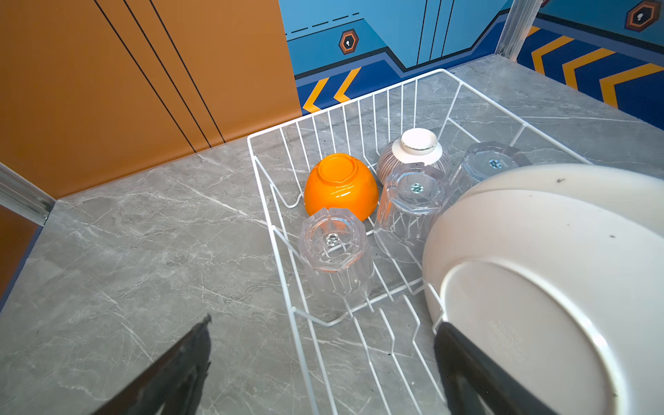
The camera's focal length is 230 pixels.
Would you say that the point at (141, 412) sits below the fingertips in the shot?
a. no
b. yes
b. yes
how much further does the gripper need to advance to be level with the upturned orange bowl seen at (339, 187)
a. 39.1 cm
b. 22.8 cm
b. 22.8 cm
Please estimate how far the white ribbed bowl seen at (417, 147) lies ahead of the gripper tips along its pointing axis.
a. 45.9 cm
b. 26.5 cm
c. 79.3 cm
b. 26.5 cm
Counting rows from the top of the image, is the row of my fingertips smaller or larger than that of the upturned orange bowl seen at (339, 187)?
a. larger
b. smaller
a. larger
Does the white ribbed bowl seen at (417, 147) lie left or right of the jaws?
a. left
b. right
b. right
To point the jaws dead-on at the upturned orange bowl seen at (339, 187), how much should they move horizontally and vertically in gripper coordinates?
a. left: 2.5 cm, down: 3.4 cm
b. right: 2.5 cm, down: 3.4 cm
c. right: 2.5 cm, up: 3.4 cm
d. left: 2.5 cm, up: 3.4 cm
b. right: 2.5 cm, down: 3.4 cm
